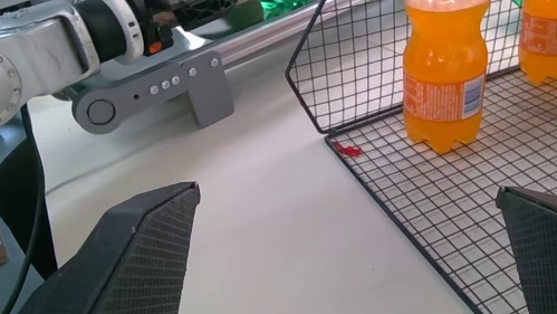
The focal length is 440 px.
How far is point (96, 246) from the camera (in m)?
0.069
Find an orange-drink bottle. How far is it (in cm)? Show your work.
Position in the image: (448, 0)
Endpoints: (411, 37), (484, 40)
Apparent size = sqrt((484 - 411)**2 + (40 - 37)**2) = 73 px
Physical size ~ 4.9 cm
Distance = focal length * physical size / apparent size = 440 * 4.9 / 73 = 29.5 cm
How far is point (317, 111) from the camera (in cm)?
43.0
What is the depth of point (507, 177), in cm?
31.9
